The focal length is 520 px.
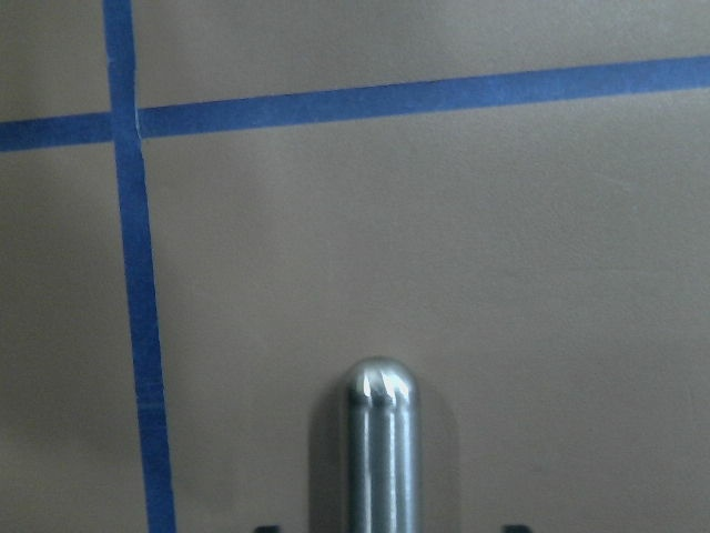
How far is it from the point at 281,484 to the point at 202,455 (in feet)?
0.09

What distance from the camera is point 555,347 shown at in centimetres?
16.3

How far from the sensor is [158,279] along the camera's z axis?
0.561 feet

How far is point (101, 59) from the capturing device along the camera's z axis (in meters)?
0.17

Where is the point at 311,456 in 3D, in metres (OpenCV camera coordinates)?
(-0.015, 0.062, 0.170)

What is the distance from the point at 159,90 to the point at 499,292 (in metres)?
0.13

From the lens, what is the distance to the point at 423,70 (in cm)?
16.3

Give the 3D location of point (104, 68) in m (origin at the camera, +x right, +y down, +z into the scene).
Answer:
(-0.083, -0.066, 0.169)

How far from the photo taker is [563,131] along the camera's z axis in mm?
161

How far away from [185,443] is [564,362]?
0.13 meters

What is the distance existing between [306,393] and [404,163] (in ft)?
0.27

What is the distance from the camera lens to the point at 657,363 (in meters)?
0.16

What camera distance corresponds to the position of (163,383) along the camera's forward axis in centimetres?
17.2

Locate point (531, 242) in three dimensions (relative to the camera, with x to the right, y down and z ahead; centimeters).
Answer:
(5.6, -0.8, 16.3)

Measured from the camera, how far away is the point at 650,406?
0.16m

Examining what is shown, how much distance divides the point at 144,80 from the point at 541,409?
167 millimetres

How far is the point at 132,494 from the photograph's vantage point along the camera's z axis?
174 mm

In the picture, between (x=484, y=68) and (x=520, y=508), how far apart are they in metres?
0.14
